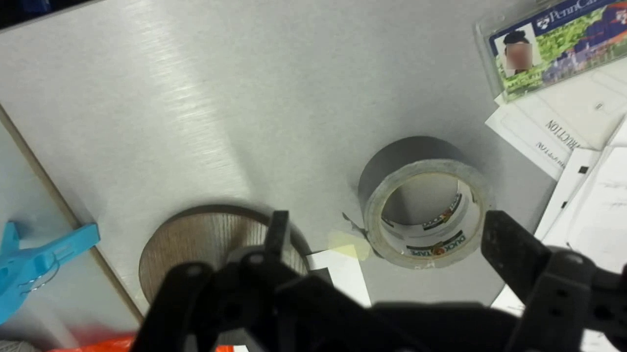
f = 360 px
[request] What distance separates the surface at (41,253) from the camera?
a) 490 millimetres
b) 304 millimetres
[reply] b) 304 millimetres
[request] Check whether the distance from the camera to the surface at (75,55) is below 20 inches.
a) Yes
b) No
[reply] a) Yes
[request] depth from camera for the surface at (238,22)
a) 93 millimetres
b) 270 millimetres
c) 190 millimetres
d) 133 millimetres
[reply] b) 270 millimetres
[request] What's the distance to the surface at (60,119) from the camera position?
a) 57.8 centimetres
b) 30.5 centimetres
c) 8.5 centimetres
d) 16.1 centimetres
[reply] b) 30.5 centimetres
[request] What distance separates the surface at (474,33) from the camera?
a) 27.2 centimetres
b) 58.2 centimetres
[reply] a) 27.2 centimetres
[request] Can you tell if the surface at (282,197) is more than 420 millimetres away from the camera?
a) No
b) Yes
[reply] a) No
